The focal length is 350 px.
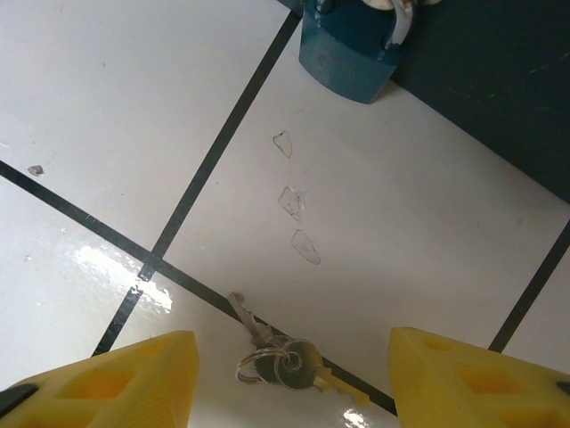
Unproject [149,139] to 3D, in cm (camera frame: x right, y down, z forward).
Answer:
(-4.0, -2.3, 10.4)

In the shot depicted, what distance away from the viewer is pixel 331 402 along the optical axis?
0.340 ft

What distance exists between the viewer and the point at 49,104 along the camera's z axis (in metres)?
0.10

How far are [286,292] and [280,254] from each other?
0.01 meters

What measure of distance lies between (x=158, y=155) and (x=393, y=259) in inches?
2.97

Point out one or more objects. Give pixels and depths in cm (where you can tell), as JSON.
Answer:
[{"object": "painted box", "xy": [499, 80], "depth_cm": 7.3}, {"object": "small padlock", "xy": [346, 55], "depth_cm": 8.1}, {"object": "ring", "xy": [278, 361]}]

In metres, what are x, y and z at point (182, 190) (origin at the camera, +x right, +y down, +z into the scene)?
(-0.030, -0.008, 0.104)

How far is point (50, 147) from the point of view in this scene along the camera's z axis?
105mm

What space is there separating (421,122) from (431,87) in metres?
0.01

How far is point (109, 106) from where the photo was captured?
104 millimetres

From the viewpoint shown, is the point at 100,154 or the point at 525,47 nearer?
the point at 525,47

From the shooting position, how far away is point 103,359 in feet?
0.24

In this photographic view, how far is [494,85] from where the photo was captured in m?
0.07

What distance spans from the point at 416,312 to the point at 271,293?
0.140 feet

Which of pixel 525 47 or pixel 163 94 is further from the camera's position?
pixel 163 94

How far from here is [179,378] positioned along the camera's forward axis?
0.08m

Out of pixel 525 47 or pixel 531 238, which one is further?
pixel 531 238

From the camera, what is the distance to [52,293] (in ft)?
0.35
